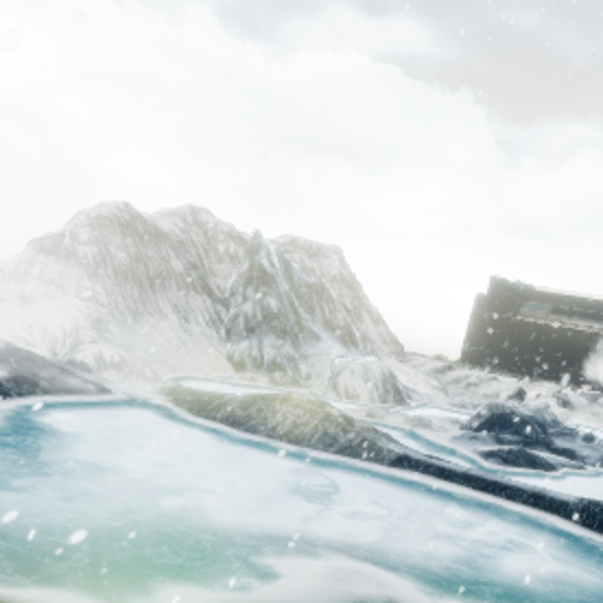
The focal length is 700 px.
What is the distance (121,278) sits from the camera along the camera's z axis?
23.7 meters

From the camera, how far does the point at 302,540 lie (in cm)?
945

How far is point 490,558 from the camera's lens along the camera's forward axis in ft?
34.3

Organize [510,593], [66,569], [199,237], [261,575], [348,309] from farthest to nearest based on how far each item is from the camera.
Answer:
1. [348,309]
2. [199,237]
3. [510,593]
4. [261,575]
5. [66,569]

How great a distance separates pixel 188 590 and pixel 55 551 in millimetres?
1870

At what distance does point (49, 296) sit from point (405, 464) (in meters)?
12.9

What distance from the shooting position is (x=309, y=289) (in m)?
30.4

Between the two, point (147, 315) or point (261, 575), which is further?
point (147, 315)

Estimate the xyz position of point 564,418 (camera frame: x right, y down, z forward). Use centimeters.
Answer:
(1045, 481, 2814)

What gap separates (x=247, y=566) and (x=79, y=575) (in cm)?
199

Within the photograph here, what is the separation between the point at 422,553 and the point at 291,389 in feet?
43.8

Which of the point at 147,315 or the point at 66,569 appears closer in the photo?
the point at 66,569

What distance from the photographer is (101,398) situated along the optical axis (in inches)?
633

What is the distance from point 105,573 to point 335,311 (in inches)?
903

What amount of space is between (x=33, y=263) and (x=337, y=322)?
40.4 ft

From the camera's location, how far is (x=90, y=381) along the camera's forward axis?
17.0 m

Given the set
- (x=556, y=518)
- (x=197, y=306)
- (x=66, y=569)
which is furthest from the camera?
(x=197, y=306)

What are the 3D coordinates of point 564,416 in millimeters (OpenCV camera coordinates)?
(10451, 4726, 28157)

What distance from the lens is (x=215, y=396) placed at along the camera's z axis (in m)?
17.1

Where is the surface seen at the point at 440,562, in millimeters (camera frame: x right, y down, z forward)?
(2035, 3826, 9798)

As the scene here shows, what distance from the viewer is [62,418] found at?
46.5ft

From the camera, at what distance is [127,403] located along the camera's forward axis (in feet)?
54.1

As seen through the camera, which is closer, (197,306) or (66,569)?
(66,569)
